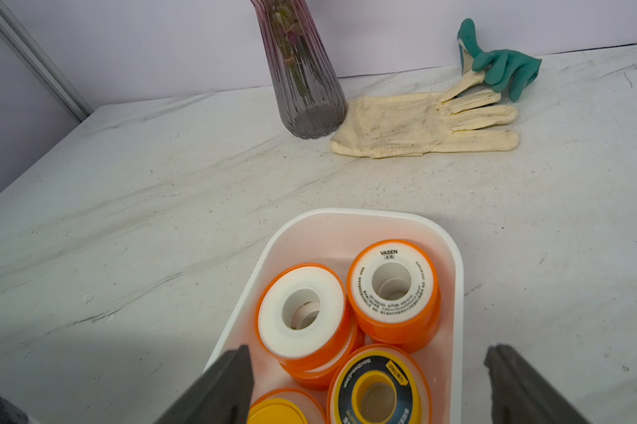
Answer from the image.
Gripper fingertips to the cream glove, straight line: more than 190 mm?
Yes.
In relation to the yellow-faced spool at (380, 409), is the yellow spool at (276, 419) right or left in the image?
left
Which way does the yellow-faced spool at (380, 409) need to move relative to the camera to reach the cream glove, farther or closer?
farther
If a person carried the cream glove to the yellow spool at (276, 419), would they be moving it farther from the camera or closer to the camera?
closer
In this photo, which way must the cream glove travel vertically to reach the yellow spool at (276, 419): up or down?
down
